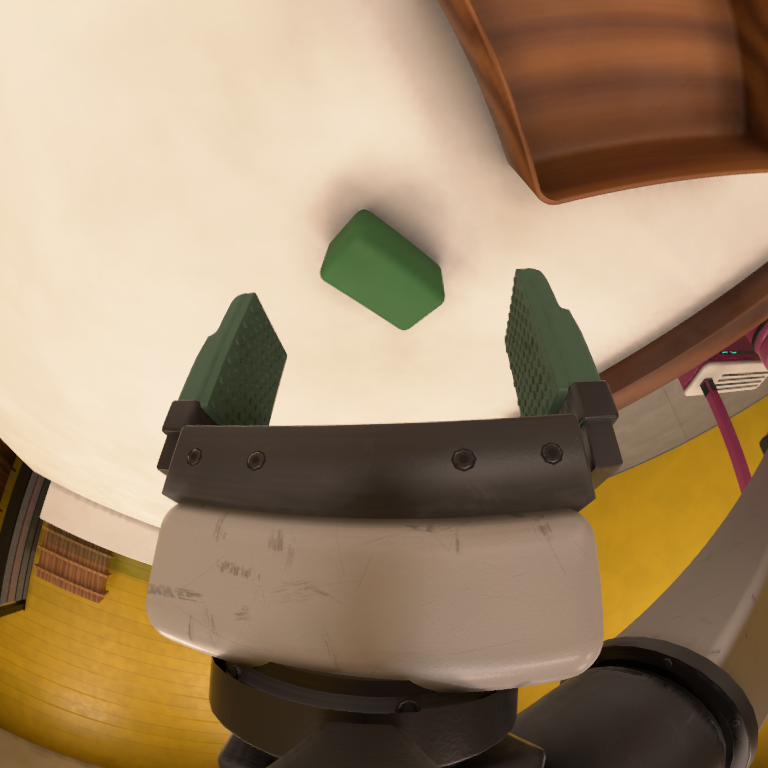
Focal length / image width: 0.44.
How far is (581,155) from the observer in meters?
0.137

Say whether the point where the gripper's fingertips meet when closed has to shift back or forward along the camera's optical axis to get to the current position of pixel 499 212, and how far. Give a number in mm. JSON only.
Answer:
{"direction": "forward", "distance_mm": 54}

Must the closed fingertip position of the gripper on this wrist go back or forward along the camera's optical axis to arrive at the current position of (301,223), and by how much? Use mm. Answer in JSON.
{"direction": "forward", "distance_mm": 68}

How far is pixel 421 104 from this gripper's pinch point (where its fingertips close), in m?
0.120

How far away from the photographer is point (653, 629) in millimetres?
78

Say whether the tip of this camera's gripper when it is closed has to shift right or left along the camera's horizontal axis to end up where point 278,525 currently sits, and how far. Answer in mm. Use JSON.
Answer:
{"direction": "left", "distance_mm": 21}

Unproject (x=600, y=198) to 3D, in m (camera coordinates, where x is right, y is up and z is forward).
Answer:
(0.137, 0.117, 0.162)

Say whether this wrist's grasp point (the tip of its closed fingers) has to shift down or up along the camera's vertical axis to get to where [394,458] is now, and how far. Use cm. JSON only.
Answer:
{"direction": "down", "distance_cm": 4.1}

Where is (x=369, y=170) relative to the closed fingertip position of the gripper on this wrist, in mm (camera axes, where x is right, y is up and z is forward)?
(-9, 95, 39)

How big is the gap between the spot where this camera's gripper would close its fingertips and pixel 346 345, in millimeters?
163

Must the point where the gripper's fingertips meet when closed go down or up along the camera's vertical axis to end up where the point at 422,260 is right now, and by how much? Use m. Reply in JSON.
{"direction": "up", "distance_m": 0.049}

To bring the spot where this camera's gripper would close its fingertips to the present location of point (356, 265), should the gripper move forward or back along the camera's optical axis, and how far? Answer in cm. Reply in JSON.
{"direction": "forward", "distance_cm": 4.9}

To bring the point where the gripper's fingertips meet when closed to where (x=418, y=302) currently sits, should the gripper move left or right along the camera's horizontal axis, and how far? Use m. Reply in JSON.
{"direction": "right", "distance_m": 0.020}

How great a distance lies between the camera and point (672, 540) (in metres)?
2.370

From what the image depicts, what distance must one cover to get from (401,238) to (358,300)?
47mm

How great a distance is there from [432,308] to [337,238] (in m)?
0.071

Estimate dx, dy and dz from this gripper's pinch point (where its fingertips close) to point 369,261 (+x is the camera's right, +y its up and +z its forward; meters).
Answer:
(-0.009, 0.039, 0.046)

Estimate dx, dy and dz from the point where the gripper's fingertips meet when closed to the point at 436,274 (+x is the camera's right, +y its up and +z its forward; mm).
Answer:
(32, 41, 74)

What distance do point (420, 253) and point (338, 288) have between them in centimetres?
5.7

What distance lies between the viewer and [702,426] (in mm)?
2384
